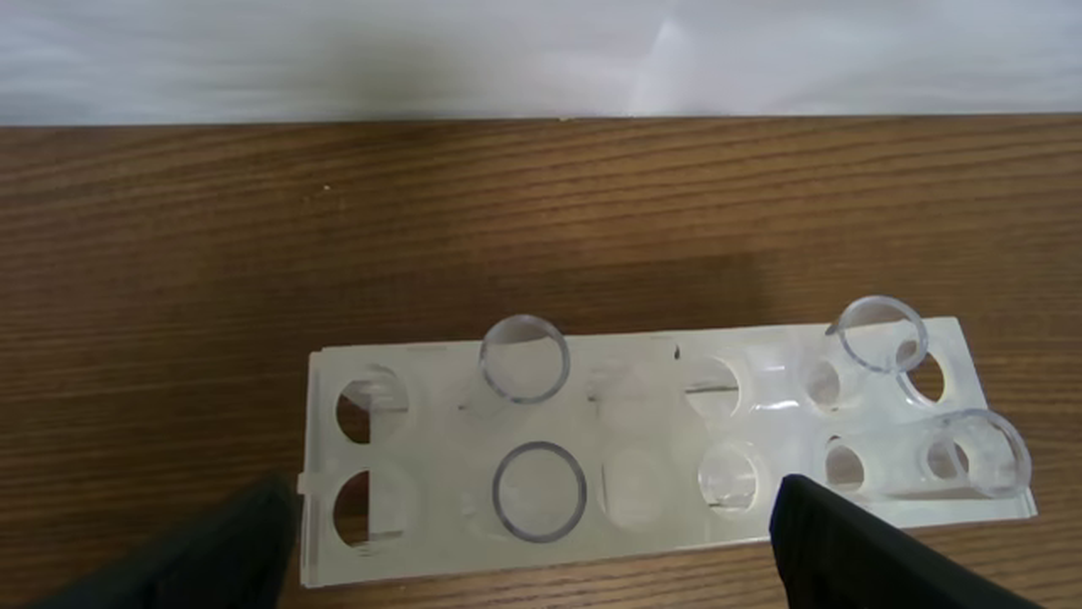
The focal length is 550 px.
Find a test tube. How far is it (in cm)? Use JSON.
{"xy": [952, 455], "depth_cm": 14.3}
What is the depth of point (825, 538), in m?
0.077
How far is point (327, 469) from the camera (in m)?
0.132
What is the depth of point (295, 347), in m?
0.227
